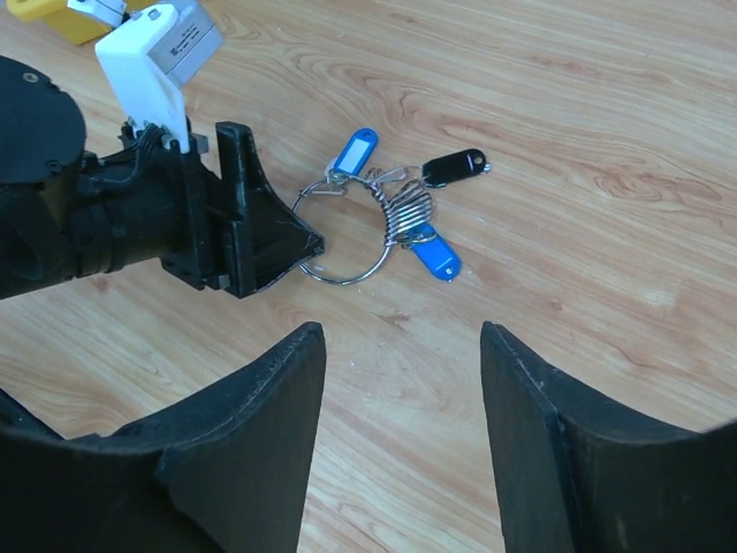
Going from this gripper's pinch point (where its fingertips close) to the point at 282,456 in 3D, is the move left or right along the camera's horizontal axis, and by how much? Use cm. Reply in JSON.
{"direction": "left", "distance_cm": 2.2}

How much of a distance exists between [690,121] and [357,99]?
0.257 m

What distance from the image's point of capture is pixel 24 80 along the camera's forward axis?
190 millimetres

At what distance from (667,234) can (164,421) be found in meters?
0.341

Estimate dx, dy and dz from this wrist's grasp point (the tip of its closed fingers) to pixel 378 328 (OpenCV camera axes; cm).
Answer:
(0.3, 2.1, 21.0)

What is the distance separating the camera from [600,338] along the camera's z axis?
0.315 m

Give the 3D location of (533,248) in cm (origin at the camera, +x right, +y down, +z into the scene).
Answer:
(11.8, -2.0, 34.4)

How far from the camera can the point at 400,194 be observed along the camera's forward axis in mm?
375

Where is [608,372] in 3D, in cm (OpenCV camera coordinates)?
(15.5, 6.2, 30.9)

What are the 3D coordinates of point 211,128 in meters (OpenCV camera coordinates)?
(-0.141, -0.133, 0.454)

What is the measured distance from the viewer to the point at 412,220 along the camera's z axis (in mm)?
365

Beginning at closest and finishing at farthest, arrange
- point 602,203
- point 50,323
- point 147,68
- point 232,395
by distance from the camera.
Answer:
point 232,395, point 147,68, point 602,203, point 50,323

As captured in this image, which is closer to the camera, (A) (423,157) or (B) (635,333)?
(B) (635,333)

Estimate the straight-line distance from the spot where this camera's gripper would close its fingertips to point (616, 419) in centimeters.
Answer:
8.4

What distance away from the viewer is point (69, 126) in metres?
0.192

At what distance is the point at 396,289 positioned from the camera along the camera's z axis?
364 mm

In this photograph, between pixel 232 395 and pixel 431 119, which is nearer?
pixel 232 395

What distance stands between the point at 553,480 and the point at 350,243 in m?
0.320

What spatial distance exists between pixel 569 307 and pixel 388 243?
136 millimetres

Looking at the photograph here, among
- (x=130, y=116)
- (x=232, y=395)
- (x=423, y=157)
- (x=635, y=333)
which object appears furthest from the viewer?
(x=423, y=157)

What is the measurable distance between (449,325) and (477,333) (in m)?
0.020

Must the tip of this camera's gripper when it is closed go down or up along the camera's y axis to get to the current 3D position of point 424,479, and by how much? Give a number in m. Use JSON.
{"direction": "down", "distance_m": 0.116}

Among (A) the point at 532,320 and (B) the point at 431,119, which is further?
(B) the point at 431,119

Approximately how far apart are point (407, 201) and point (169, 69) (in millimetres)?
180

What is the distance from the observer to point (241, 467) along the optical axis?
0.251 ft

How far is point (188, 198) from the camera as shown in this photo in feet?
0.892

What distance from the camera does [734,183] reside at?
0.317 meters
